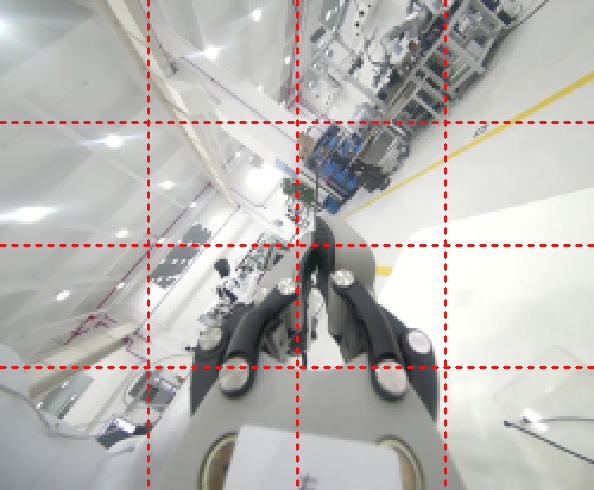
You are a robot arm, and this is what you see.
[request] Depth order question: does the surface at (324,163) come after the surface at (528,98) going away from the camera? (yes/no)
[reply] yes
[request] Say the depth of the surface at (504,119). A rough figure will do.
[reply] 6 ft
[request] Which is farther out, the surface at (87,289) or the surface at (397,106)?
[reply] the surface at (87,289)
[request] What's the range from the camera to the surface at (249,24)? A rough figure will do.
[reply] 16 ft
